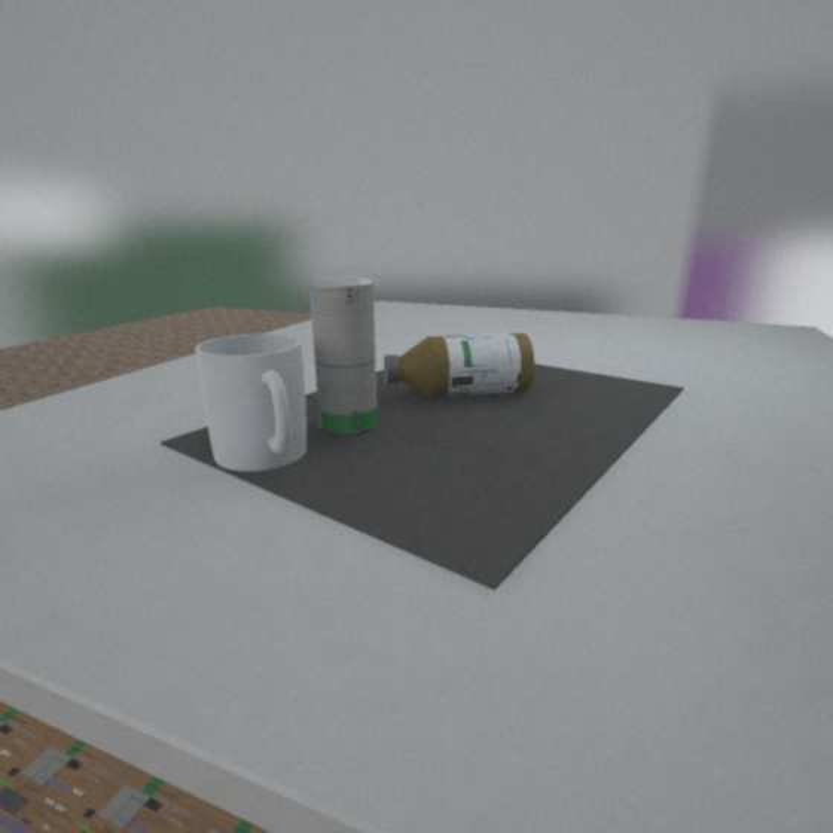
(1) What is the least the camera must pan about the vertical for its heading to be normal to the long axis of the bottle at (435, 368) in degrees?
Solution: 11
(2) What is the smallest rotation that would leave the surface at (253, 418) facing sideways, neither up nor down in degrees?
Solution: 2
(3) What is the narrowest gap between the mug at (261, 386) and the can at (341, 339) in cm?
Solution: 2.0
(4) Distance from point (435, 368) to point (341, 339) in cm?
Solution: 12.8
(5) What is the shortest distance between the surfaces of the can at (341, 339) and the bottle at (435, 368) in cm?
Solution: 5.0
